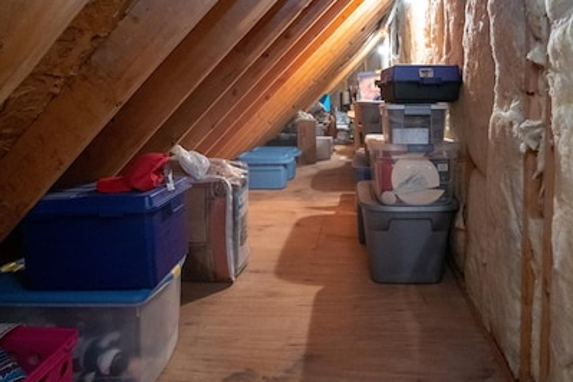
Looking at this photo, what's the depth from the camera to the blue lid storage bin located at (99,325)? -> ~122cm.
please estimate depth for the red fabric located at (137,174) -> ~131cm.
